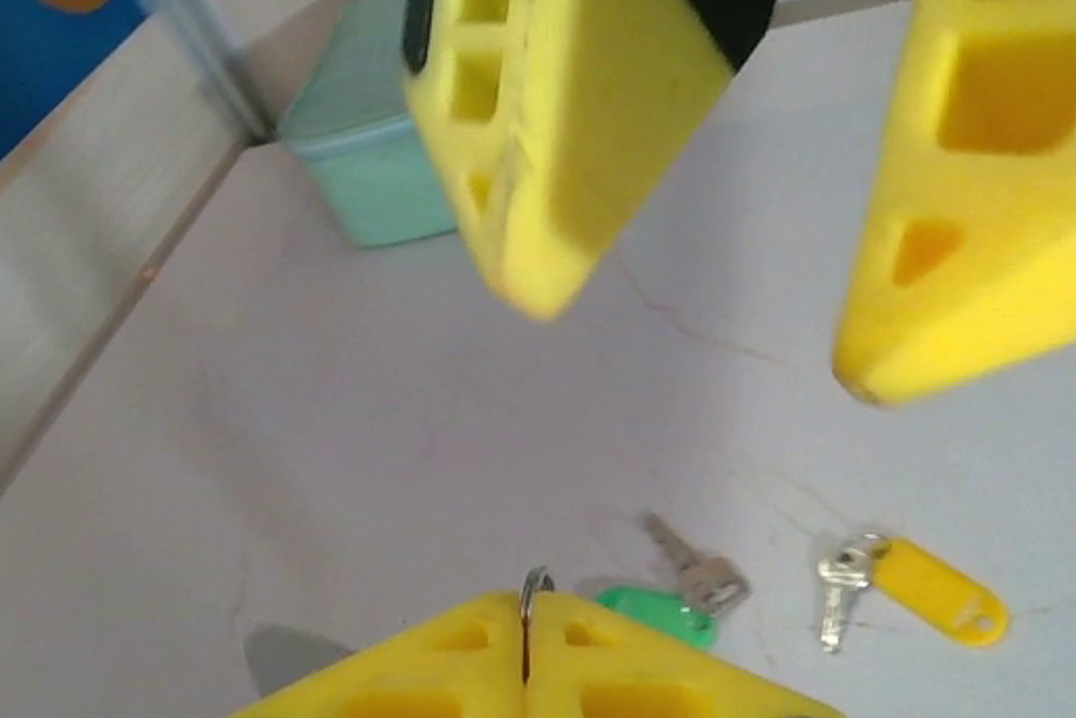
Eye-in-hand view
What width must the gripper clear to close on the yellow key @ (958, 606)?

roughly 0.8in

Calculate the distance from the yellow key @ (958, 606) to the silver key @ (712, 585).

Roughly 3.3in in a straight line.

